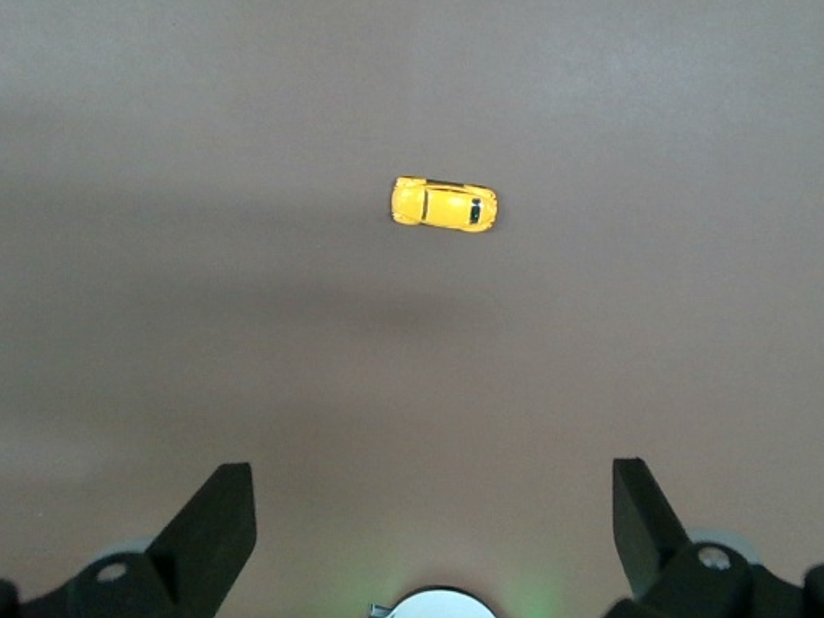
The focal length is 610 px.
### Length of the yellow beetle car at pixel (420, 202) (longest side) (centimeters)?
It's 10.8 cm long.

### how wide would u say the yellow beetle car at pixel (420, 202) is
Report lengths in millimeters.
It's about 45 mm across.

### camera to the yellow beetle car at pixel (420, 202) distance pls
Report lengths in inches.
The depth is 24.2 in.

